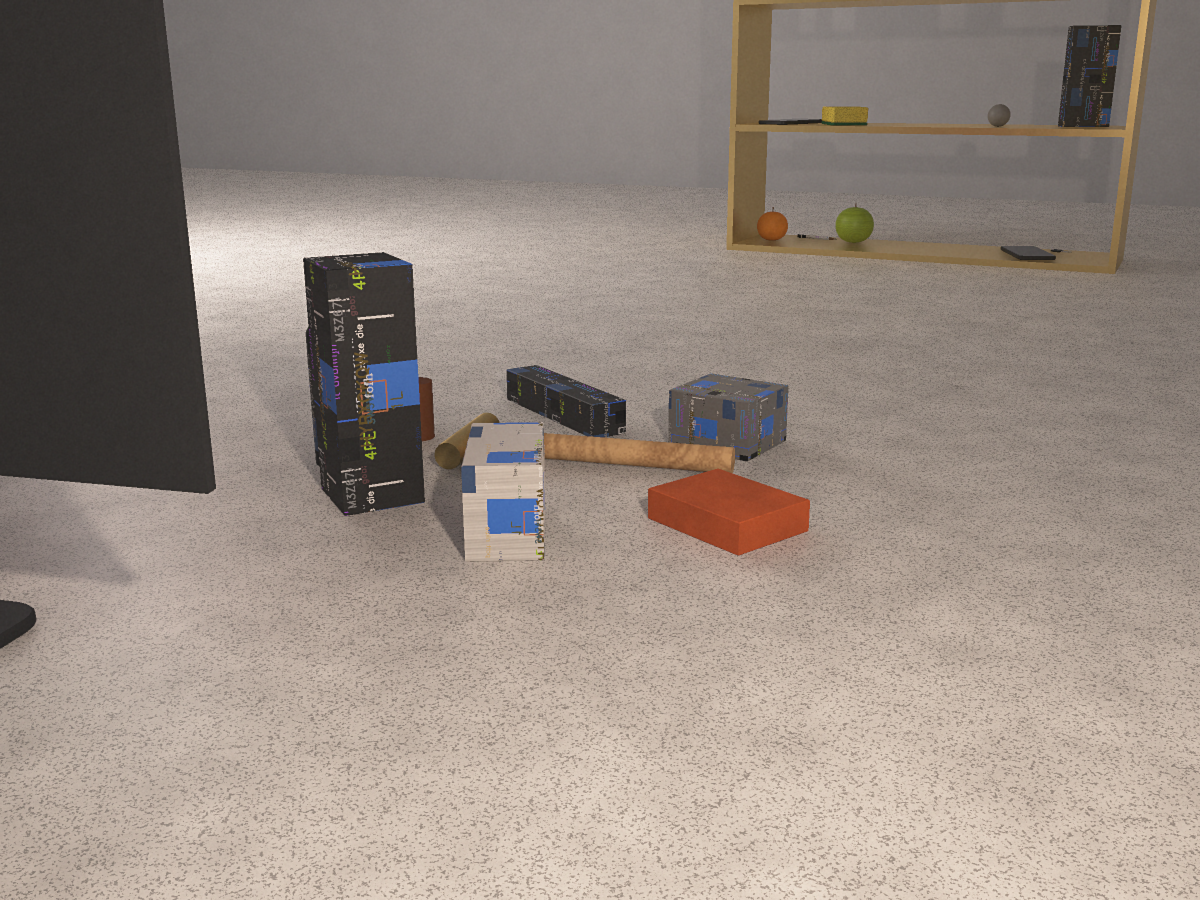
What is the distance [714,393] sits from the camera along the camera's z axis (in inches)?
45.38

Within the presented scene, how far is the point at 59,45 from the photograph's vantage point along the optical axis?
58.6cm

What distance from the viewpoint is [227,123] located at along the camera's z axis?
16.155ft

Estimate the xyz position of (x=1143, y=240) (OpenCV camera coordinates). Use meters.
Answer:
(1.242, -0.479, 2.675)

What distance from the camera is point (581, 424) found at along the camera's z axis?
4.019 ft

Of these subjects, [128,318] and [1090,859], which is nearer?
[1090,859]

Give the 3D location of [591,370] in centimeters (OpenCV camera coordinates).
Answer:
(-1.1, -10.2, 149.9)

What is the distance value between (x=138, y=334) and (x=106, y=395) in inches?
1.70

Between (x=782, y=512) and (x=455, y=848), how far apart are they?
449 millimetres

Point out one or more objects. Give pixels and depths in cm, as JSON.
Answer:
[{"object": "hammer", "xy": [603, 451], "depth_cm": 111.8}]

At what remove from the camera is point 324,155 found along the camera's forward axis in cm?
473.9

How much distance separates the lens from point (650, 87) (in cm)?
402.8

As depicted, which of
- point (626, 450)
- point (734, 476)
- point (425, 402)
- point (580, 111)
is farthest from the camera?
point (580, 111)

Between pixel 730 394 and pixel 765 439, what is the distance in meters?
0.058

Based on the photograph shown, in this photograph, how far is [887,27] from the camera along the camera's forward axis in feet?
11.888

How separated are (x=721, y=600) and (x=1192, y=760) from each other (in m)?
0.314

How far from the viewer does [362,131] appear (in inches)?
181.99

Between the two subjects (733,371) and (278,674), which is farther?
(733,371)
